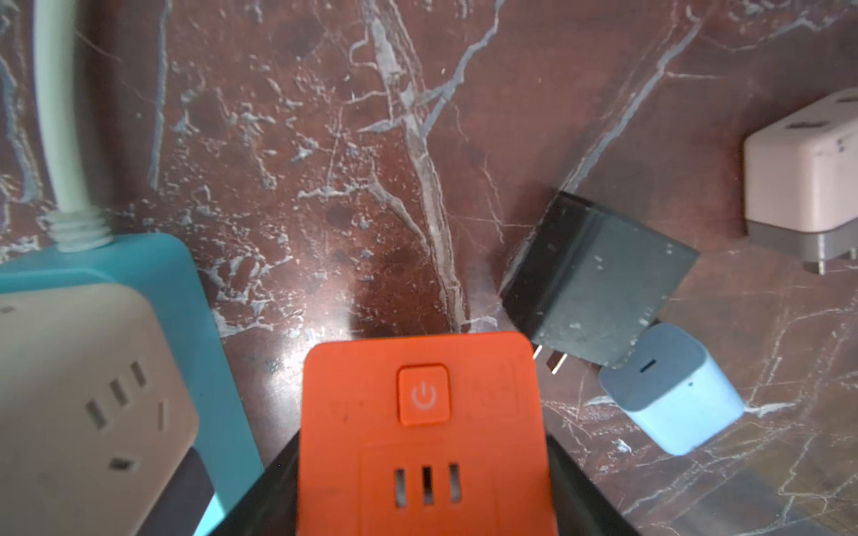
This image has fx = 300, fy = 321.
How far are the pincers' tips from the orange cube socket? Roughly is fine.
It's 0.03 m.
